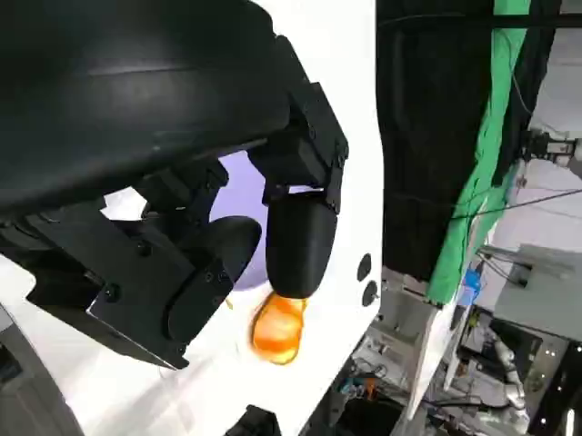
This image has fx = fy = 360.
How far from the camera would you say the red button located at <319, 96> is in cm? no red button visible
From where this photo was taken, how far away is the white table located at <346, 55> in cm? around 45.8 centimeters
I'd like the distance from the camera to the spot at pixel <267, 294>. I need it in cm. around 44.3 centimeters
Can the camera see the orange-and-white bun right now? yep
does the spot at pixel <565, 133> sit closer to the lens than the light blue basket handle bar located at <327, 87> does not in view
